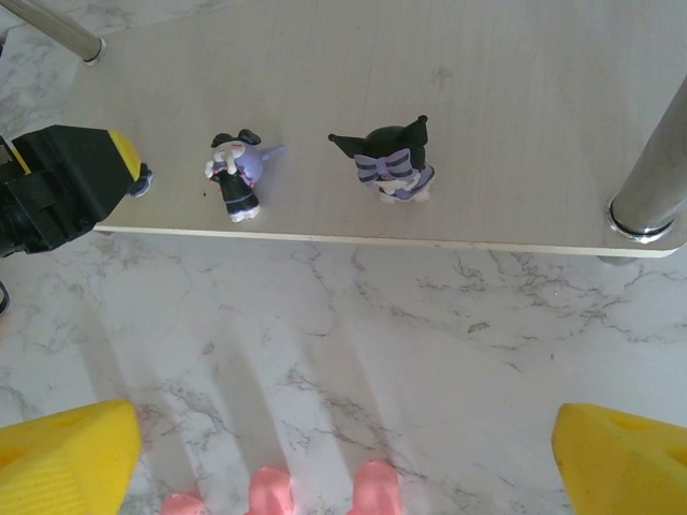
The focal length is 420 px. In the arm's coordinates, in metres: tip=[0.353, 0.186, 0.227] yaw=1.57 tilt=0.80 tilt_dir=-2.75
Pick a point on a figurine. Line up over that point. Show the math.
Figurine: at (392, 165)
Where the gripper would land: (463, 400)
Gap right in the image ~ -0.012 m
Gap up in the image ~ 0.116 m
Image right, in the arm's axes = (cos(yaw), sin(yaw)) = (cos(1.57), sin(1.57)) = (0.001, 1.000)
Image up, in the arm's axes = (-sin(yaw), cos(yaw)) = (-1.000, 0.001)
Move = gap right * image right + gap up * image up = -0.012 * (0.001, 1.000) + 0.116 * (-1.000, 0.001) = (-0.116, -0.012) m
New position = tip + move = (0.353, 0.186) + (-0.116, -0.012) = (0.237, 0.174) m
Distance to move = sqrt((-0.116)**2 + (-0.012)**2) = 0.117 m
Lined up before moving (within 0.02 m)? 0.117 >= 0.02, so no
